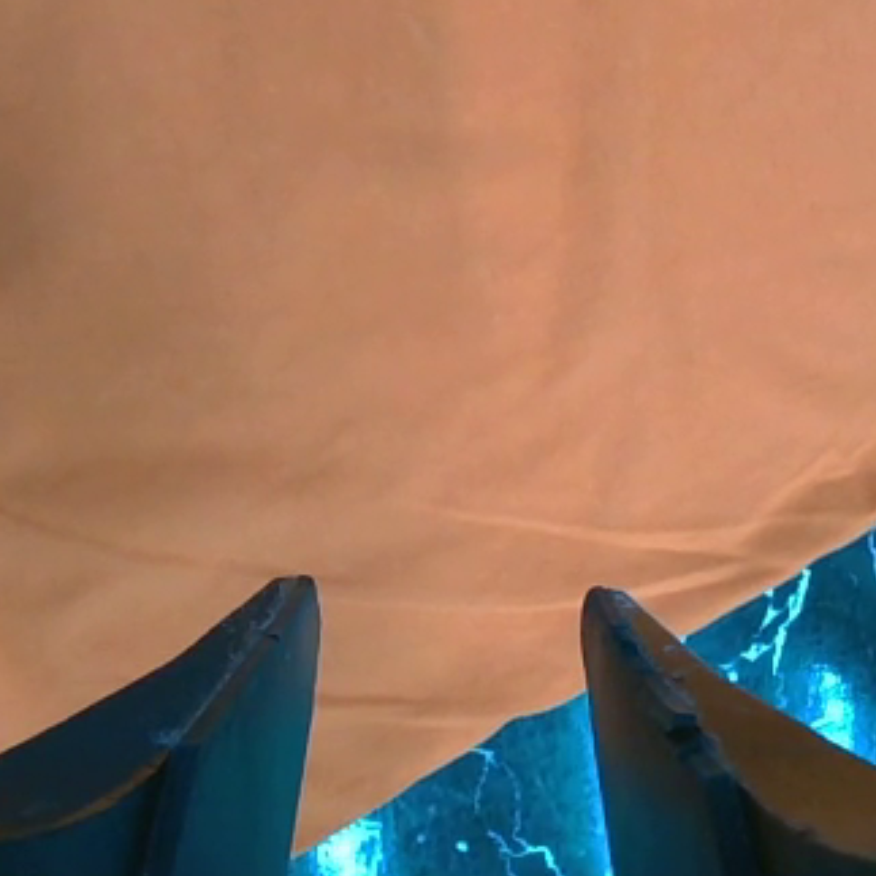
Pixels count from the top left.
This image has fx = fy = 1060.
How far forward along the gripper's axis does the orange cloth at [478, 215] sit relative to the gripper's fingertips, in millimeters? 118
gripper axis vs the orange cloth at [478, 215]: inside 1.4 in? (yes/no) Yes
